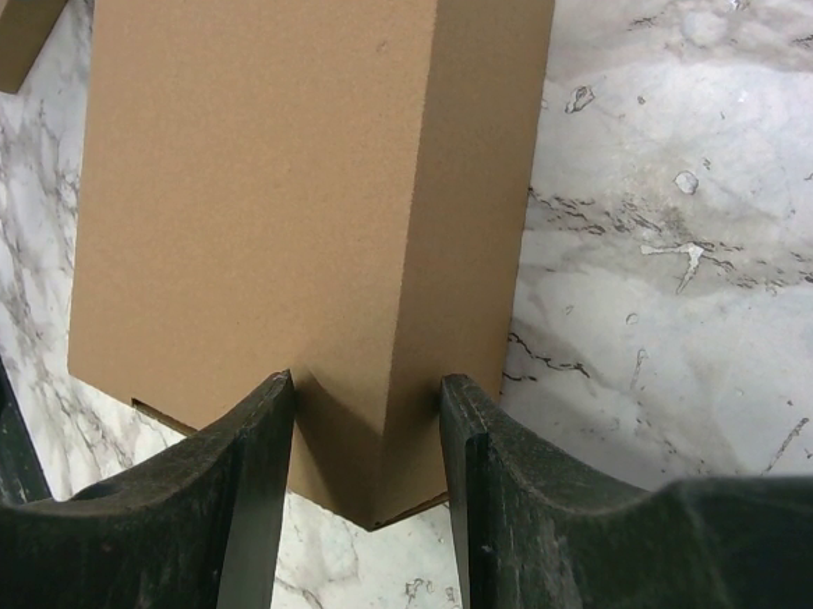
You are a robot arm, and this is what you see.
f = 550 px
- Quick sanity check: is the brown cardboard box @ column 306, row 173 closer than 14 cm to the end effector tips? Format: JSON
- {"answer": true}
